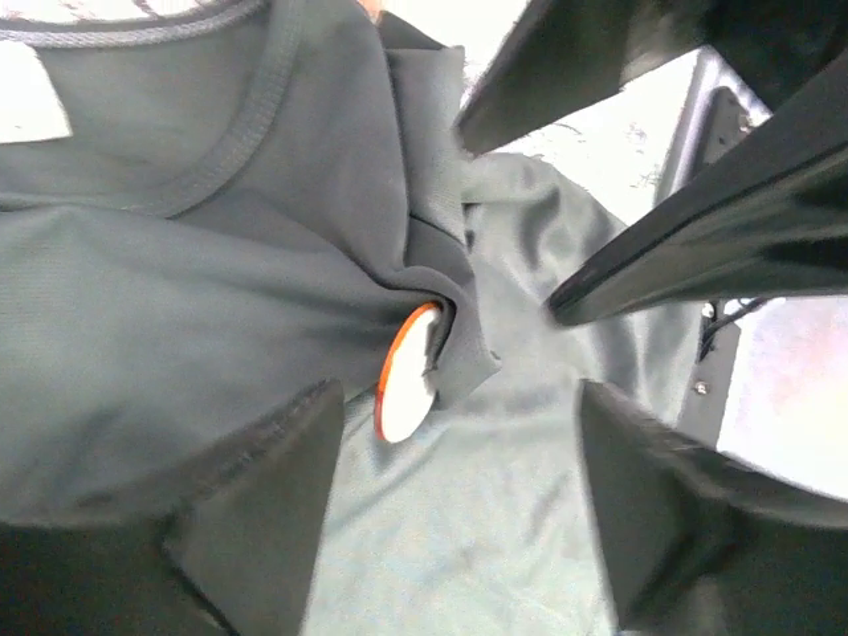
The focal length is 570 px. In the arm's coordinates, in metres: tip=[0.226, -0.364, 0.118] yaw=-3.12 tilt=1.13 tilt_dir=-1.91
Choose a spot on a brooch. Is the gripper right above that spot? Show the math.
Brooch: pixel (407, 374)
Going straight down, the gripper lands at: (412, 396)
Gap right in the picture ≈ -0.004 m
Gap up in the picture ≈ 0.006 m
Picture right, in the arm's axes = (cos(yaw), sin(yaw)) = (cos(-3.12), sin(-3.12)) = (-1.000, -0.022)
Picture up, in the arm's axes = (-sin(yaw), cos(yaw)) = (0.022, -1.000)
Move = gap right · picture right + gap up · picture up = -0.004 · (-1.000, -0.022) + 0.006 · (0.022, -1.000) = (0.004, -0.006) m
Target = tip + move = (0.226, -0.364) + (0.004, -0.006) = (0.230, -0.370) m
Distance to move = √(0.004² + (-0.006)²) = 0.007 m
Lined up (within 0.02 m)? 0.007 < 0.02, so yes
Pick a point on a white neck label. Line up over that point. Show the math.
White neck label: pixel (3, 90)
Going straight down, the gripper lands at: (412, 396)
Gap right in the picture ≈ -0.106 m
Gap up in the picture ≈ 0.094 m
Picture right, in the arm's axes = (cos(yaw), sin(yaw)) = (cos(-3.12), sin(-3.12)) = (-1.000, -0.022)
Picture up, in the arm's axes = (-sin(yaw), cos(yaw)) = (0.022, -1.000)
Move = gap right · picture right + gap up · picture up = -0.106 · (-1.000, -0.022) + 0.094 · (0.022, -1.000) = (0.108, -0.092) m
Target = tip + move = (0.226, -0.364) + (0.108, -0.092) = (0.334, -0.456) m
Distance to move = √(0.108² + (-0.092)²) = 0.142 m
Lined up before moving (within 0.02 m)? 0.142 ≥ 0.02, so no
